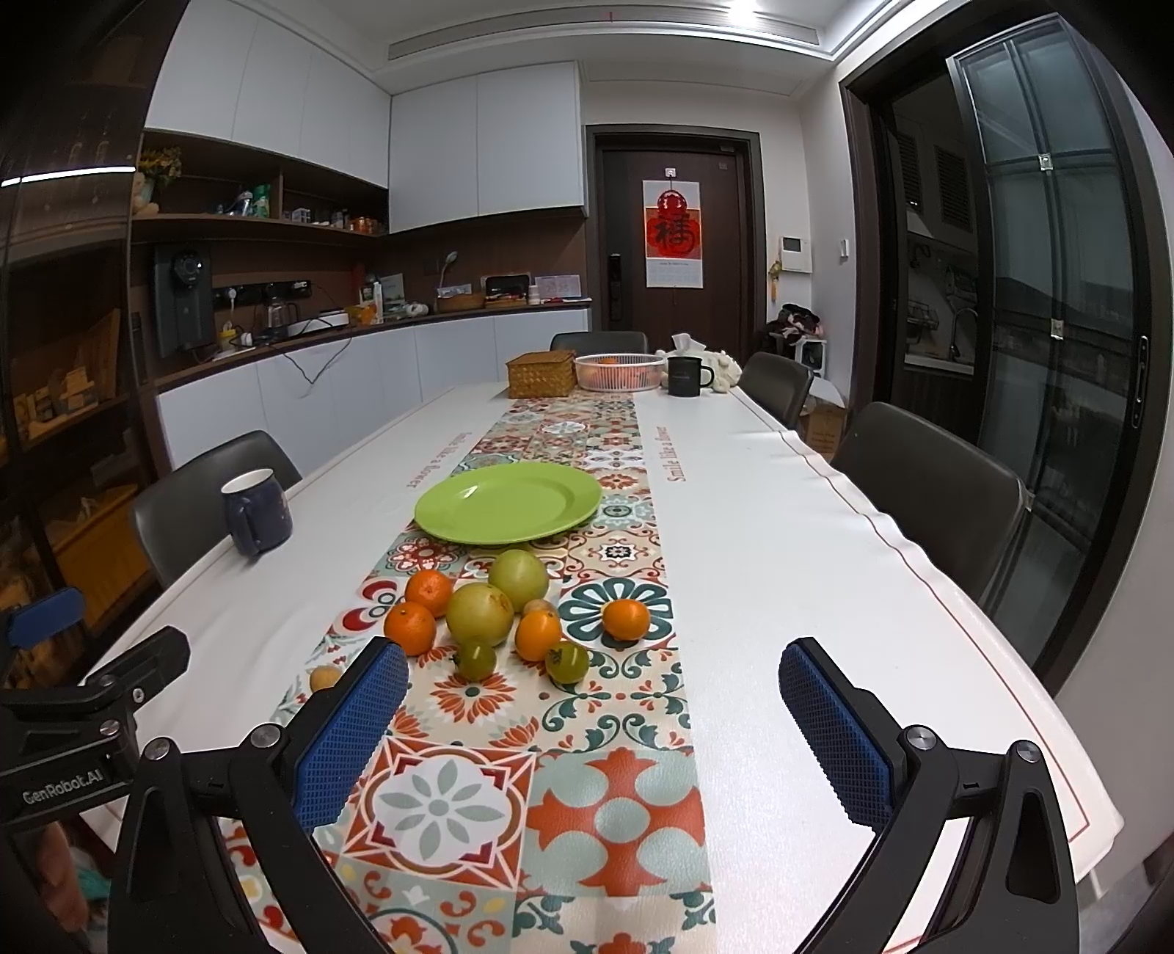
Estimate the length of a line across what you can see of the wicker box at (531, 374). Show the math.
Physical size ≈ 17.1 cm
Edges: (508, 376), (574, 372)
Size in pixels = √((574 − 508)² + (376 − 372)²) = 66 px
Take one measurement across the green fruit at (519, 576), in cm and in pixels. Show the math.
Physical size ≈ 4.6 cm
Edges: (499, 555), (539, 597)
Size in pixels = √((539 − 499)² + (597 − 555)²) = 58 px
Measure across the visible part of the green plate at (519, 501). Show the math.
Physical size ≈ 21.7 cm
Edges: (414, 516), (601, 490)
Size in pixels = √((601 − 414)² + (516 − 490)²) = 189 px
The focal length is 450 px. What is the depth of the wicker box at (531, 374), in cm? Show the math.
Depth = focal length × physical size ÷ size in pixels = 450 × 17.1 ÷ 66 = 116.6 cm
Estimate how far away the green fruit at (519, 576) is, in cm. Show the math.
Depth = focal length × physical size ÷ size in pixels = 450 × 4.6 ÷ 58 = 35.7 cm
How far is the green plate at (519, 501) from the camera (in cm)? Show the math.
Depth = focal length × physical size ÷ size in pixels = 450 × 21.7 ÷ 189 = 51.7 cm
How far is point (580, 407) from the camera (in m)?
1.008
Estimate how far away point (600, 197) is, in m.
2.124
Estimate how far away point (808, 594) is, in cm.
36.0
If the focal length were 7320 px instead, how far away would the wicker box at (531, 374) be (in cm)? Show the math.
Depth = focal length × physical size ÷ size in pixels = 7320 × 17.1 ÷ 66 = 1896.5 cm
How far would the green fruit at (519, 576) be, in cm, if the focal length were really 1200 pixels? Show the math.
Depth = focal length × physical size ÷ size in pixels = 1200 × 4.6 ÷ 58 = 95.2 cm
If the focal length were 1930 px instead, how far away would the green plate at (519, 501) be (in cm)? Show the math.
Depth = focal length × physical size ÷ size in pixels = 1930 × 21.7 ÷ 189 = 221.6 cm
